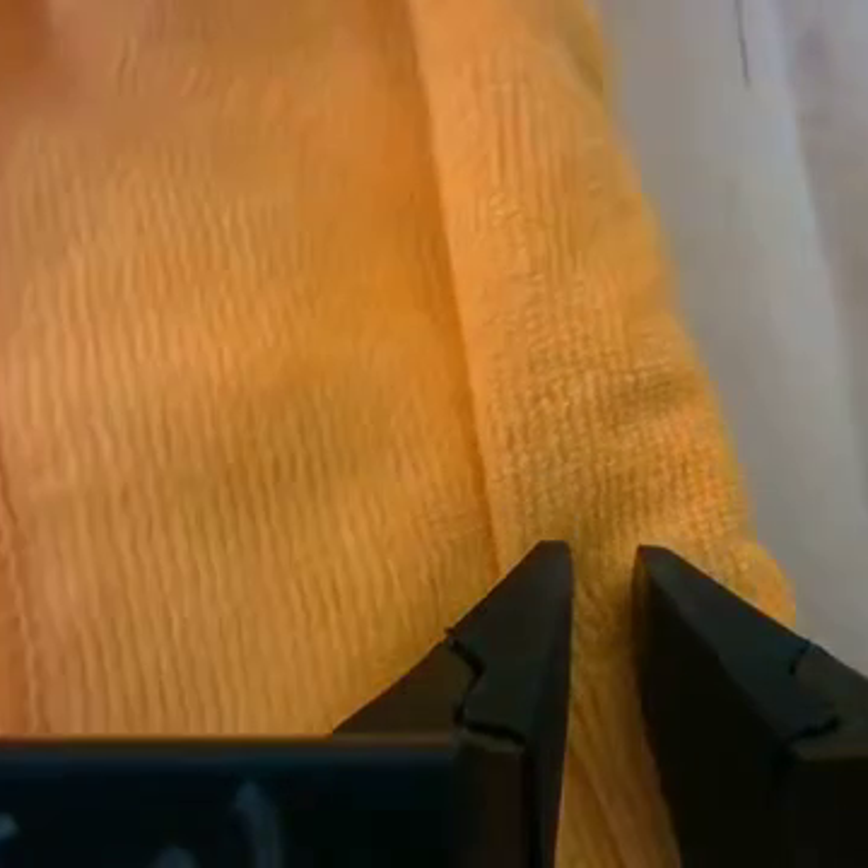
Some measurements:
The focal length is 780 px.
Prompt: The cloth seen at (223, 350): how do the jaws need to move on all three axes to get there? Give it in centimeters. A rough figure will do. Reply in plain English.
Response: To get to the cloth seen at (223, 350): 5 centimeters left, 3 centimeters up and 1 centimeter forward.

